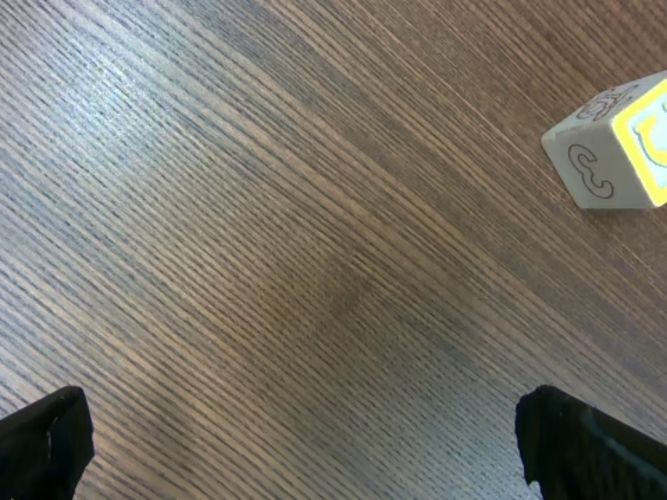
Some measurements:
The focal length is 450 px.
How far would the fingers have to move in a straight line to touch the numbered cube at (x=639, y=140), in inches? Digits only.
4.7
